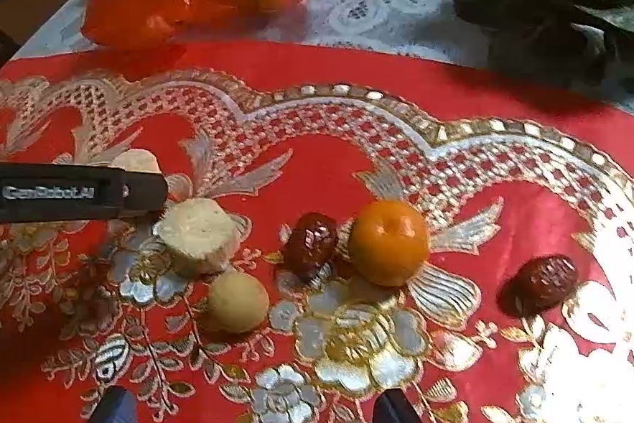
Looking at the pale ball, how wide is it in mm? 25
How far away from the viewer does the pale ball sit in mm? 170
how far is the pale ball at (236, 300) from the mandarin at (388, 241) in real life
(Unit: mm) 62
